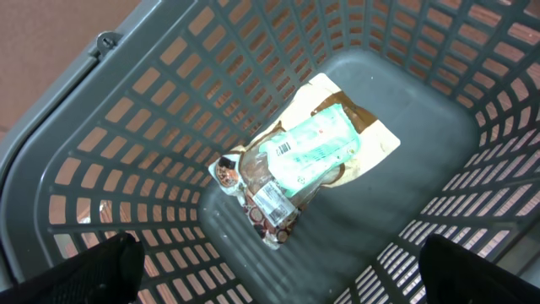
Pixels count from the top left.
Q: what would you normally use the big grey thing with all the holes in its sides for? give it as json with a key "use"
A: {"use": "holding or carrying things like laundry"}
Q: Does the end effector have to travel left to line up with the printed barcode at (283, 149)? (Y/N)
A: N
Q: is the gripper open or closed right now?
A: it's open
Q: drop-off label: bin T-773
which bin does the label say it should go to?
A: it should go to bin T-773.
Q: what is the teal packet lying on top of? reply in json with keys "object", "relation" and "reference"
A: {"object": "teal packet", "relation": "on", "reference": "brown and cream packaging"}
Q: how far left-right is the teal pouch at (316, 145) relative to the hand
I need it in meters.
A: 0.059 metres right
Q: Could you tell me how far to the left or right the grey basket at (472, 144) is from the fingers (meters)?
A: 0.243 metres right
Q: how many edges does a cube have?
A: a cube has 12 edges.
